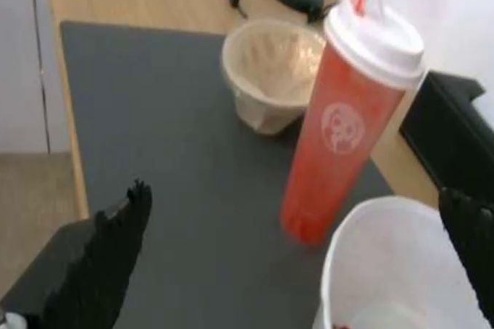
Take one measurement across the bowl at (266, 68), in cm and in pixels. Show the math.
True size ≈ 15.0 cm
Opposite edges: (250, 127), (280, 21)
Size in pixels = sqrt((280 - 250)^2 + (127 - 21)^2) = 110 px
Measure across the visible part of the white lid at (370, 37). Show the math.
True size ≈ 8.3 cm
Opposite edges: (327, 16), (422, 64)
Size in pixels = sqrt((422 - 327)^2 + (64 - 16)^2) = 106 px
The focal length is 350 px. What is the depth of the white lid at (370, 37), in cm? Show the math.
Distance = focal length * true size / size in pixels = 350 * 8.3 / 106 = 27.4 cm
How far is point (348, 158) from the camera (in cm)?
32.6
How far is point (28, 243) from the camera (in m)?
1.085
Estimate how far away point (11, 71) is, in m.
1.104
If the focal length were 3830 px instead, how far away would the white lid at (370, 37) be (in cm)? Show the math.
Distance = focal length * true size / size in pixels = 3830 * 8.3 / 106 = 299.9 cm
